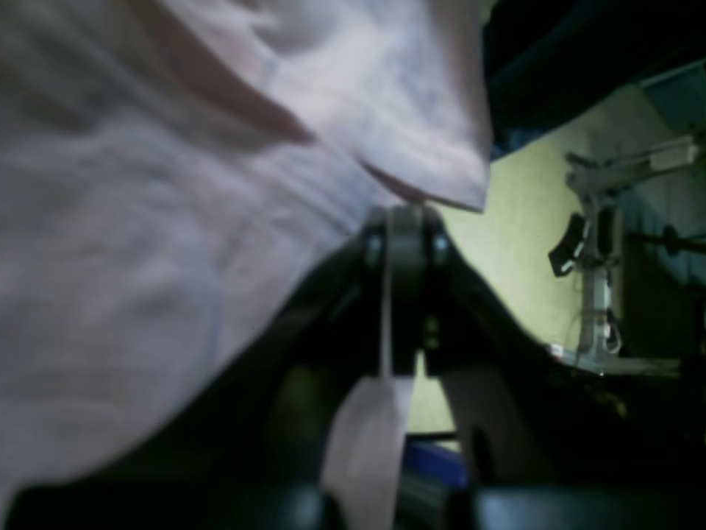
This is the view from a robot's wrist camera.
<question>I'd like the distance from the camera to the point at (x=520, y=85). A rough figure will do.</question>
<answer>around 69 cm</answer>
<question>distance from camera to the T-shirt @ (x=109, y=221)? A rough figure will do.</question>
<answer>around 11 cm</answer>
<question>If I'm looking through this camera, how far away is the point at (x=543, y=52)? A rough figure will do.</question>
<answer>around 62 cm</answer>
<question>Estimate how far the T-shirt @ (x=109, y=221) lies from the point at (x=520, y=85) in the physical scene. A rough figure will do.</question>
<answer>around 75 cm</answer>
<question>Seen from the camera, which is farther off, the point at (x=95, y=435) or the point at (x=668, y=265)?</question>
<answer>the point at (x=668, y=265)</answer>
